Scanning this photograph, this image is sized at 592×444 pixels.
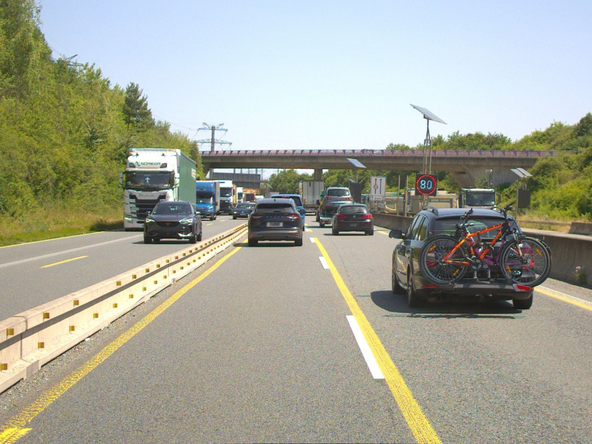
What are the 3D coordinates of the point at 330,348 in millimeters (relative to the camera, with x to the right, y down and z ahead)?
(357, 1287, 12953)

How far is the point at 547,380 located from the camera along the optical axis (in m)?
10.8

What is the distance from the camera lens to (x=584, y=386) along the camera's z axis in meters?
10.5

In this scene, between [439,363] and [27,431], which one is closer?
[27,431]

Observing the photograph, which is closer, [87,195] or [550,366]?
[550,366]

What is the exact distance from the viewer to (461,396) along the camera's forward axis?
32.5ft

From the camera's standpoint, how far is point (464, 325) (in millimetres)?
15624

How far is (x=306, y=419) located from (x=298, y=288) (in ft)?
42.3

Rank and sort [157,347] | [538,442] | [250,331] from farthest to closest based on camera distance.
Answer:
1. [250,331]
2. [157,347]
3. [538,442]

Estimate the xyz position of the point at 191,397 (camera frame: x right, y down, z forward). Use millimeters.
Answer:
(-804, 1346, 9805)

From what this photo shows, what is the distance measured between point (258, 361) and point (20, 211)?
45.3 m

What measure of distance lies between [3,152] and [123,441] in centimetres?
4164

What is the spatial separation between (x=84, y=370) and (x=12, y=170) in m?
42.3

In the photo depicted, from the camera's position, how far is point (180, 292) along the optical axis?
66.6 feet

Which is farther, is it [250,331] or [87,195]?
[87,195]

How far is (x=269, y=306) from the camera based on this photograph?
1815cm

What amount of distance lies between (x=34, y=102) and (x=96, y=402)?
2547 inches

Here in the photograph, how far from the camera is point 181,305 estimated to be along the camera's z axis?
711 inches

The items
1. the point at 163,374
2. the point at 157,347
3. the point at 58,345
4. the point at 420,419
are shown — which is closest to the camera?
the point at 420,419

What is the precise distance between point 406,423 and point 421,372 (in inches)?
98.8

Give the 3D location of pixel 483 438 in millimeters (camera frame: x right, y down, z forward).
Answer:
(1213, 1389, 8194)

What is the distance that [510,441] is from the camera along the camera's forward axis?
8.08 m

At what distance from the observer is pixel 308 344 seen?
1337cm
